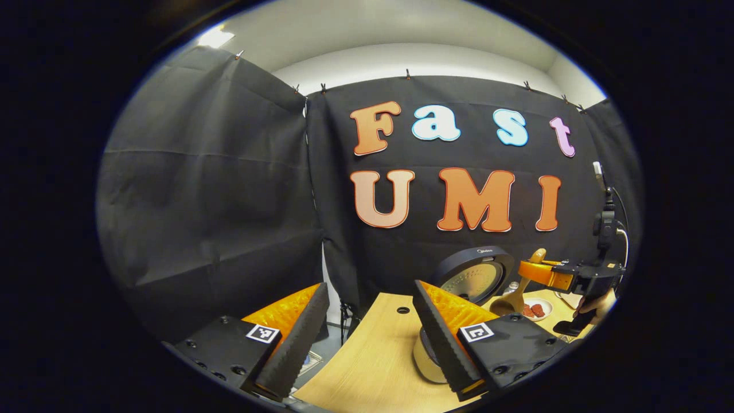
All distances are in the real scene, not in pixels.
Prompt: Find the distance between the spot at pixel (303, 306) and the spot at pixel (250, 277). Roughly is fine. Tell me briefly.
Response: I'd say 60 centimeters.

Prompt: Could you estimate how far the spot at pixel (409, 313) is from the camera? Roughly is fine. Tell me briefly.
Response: I'd estimate 64 centimeters.

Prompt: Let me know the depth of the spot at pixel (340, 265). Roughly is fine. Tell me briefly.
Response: I'd say 100 centimeters.

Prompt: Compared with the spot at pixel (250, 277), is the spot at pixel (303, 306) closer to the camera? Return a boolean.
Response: true

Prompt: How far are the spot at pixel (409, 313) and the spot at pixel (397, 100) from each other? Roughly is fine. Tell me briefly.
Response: About 115 centimeters.

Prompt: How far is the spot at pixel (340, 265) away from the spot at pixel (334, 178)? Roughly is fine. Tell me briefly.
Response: Approximately 56 centimeters.

